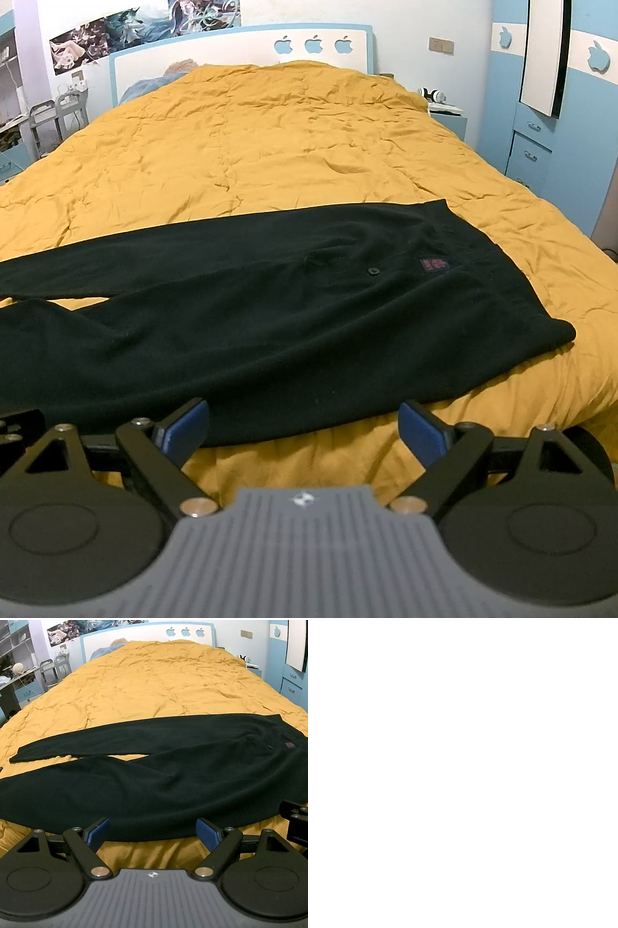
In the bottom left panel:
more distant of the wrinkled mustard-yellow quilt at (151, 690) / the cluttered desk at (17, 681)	cluttered desk
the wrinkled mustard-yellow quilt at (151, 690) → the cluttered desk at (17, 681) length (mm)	1968
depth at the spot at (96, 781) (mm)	274
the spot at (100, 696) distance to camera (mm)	718
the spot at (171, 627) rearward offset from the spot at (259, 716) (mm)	1001
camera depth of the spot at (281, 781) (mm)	243
